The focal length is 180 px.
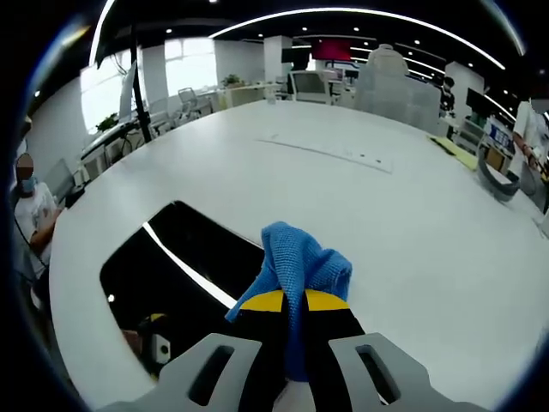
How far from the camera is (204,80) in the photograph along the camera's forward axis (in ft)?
12.231

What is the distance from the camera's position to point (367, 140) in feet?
1.294

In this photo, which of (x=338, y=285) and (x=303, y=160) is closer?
(x=338, y=285)

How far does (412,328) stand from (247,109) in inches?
34.37

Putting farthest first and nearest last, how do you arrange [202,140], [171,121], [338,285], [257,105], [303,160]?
[171,121] → [257,105] → [202,140] → [303,160] → [338,285]

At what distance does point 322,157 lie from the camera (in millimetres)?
307

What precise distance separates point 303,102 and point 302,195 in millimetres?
812

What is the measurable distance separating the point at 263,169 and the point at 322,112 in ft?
1.636

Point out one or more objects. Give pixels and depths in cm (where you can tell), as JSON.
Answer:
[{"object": "mirror", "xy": [180, 274]}, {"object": "cleaning cloth", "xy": [296, 261], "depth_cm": 11.4}, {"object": "tabletop", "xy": [386, 222], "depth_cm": 18.8}]

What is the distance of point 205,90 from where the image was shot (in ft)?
12.756

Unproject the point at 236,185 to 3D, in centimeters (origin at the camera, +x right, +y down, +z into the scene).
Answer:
(-6.9, -3.5, 24.6)

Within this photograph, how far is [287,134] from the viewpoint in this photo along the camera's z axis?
16.02 inches

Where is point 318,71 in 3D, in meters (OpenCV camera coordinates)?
(0.366, -1.528, 1.539)

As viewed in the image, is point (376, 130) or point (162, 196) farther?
point (376, 130)

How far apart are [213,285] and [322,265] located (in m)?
0.089

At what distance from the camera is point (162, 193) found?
0.788 feet

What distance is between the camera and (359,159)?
30.7 cm

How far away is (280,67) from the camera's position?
427.0 centimetres
